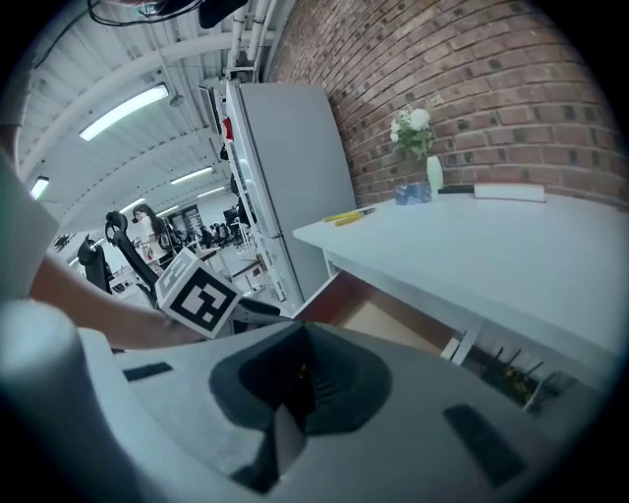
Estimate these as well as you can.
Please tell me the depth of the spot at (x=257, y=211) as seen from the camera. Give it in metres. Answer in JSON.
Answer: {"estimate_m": 0.83}
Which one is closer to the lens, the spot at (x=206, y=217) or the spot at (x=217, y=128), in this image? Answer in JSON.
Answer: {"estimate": "spot at (x=217, y=128)"}
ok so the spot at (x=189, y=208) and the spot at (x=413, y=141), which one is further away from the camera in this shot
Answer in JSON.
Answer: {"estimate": "spot at (x=189, y=208)"}
